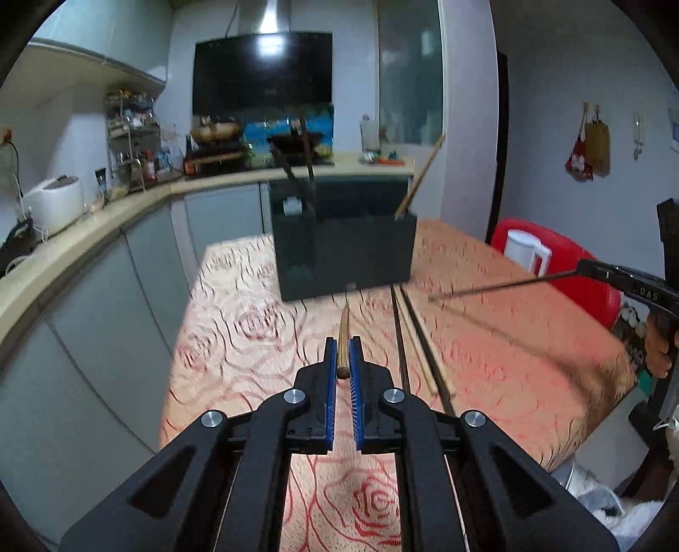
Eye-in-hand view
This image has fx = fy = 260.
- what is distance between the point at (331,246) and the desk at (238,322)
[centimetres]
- 16.4 cm.
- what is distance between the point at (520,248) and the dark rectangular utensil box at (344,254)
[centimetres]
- 69.8 cm.
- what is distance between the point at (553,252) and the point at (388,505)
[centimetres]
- 92.9 cm.
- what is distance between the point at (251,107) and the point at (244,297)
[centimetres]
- 140.0 cm.
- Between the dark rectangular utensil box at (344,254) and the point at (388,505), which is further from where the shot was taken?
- The dark rectangular utensil box at (344,254).
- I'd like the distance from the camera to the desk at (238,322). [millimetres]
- 335 mm.
